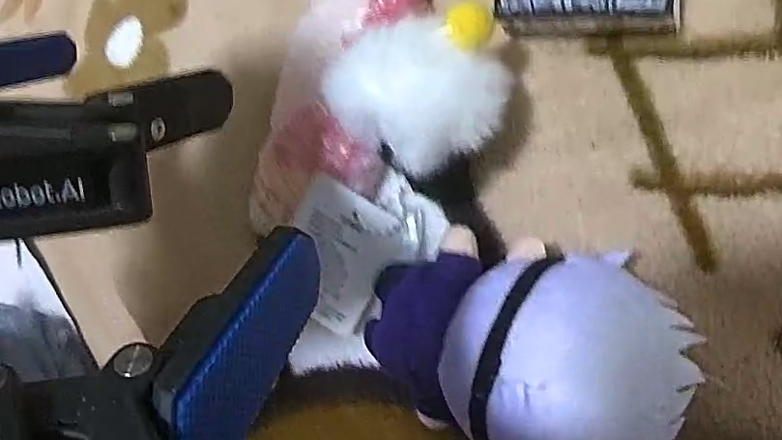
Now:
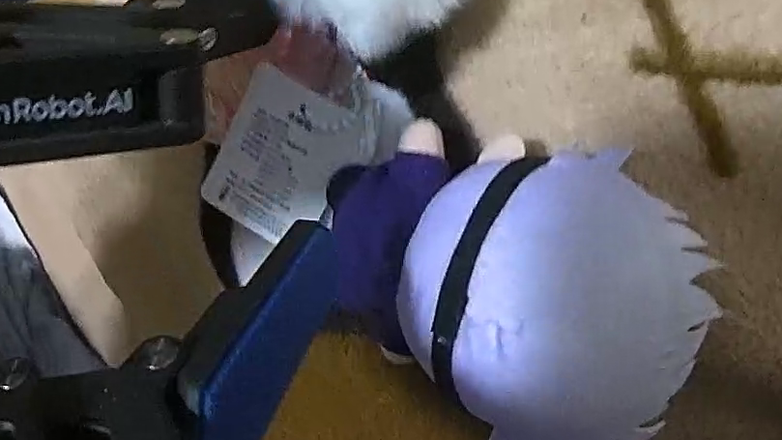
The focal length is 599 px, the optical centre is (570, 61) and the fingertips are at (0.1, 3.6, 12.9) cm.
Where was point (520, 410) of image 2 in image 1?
out of view
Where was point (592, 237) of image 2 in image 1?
[600, 315]
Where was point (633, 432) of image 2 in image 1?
out of view
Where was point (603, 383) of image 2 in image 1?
[610, 430]
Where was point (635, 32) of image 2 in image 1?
[635, 155]
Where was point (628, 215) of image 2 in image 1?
[629, 299]
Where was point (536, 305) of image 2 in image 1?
[556, 367]
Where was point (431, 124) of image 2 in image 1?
[467, 229]
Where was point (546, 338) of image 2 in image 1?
[564, 393]
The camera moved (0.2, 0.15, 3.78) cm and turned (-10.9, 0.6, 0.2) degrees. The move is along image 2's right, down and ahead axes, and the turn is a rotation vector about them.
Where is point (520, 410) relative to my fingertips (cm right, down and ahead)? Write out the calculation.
Same point in image 1: out of view, so can't triangulate
Estimated depth ≈ 11.2 cm
Right of the camera ≈ -1.1 cm
Down from the camera ≈ 7.5 cm
From the fingertips = (right, down, depth) − fingertips = (-1.1, 7.5, 11.2) − (0.1, 3.6, 12.9) = (-1.2, 3.9, -1.7) cm
Between the fingers? no
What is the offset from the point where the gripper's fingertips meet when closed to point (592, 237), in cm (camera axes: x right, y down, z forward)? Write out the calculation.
Same point in image 1: (600, 315)
Lens distortion: too large to triangulate
Estimated depth ≈ 12.0 cm
Right of the camera = (x − centre x) × depth / focal length = (592 − 570) × 12.0 / 599 = 0.4 cm
Down from the camera = (y − centre y) × depth / focal length = (237 − 61) × 12.0 / 599 = 3.5 cm
From the fingertips = (right, down, depth) − fingertips = (0.4, 3.5, 12.0) − (0.1, 3.6, 12.9) = (0.3, -0.1, -0.9) cm
Between the fingers? yes
